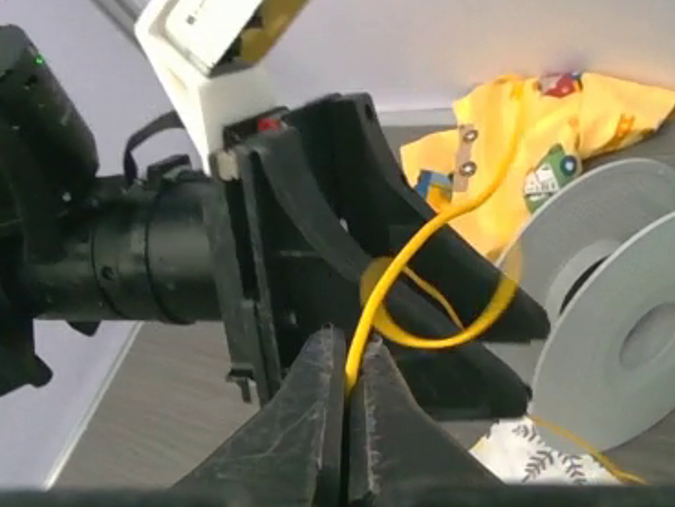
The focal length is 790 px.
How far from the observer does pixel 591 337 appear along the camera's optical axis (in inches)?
18.88

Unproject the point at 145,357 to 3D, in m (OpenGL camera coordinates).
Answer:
(-0.227, -0.124, -0.946)

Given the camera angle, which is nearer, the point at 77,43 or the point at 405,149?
the point at 405,149

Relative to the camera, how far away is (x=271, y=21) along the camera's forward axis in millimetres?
263

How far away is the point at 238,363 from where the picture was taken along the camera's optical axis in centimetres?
27.3

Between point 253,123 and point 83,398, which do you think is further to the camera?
point 83,398

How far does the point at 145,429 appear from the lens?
0.880 m

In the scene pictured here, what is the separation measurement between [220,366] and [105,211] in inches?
23.19

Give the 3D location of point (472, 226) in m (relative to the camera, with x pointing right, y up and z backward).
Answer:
(0.131, 0.026, -0.761)

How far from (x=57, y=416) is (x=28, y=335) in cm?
73.7

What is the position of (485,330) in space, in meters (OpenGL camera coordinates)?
(0.058, -0.030, -0.307)

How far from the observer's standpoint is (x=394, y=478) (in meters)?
0.082

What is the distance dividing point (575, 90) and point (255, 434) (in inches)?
28.56

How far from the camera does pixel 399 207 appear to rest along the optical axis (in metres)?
0.308

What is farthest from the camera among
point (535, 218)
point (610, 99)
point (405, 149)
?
point (405, 149)

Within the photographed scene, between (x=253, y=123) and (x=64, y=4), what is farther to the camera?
(x=64, y=4)

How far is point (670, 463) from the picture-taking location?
56.3cm

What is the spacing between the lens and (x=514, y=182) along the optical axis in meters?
0.755

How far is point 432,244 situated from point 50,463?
0.788m

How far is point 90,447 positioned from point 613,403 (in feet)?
2.024

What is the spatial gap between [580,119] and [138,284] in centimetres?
54.2

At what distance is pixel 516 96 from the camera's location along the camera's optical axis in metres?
0.805

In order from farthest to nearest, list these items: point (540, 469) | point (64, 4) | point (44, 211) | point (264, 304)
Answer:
1. point (64, 4)
2. point (540, 469)
3. point (44, 211)
4. point (264, 304)
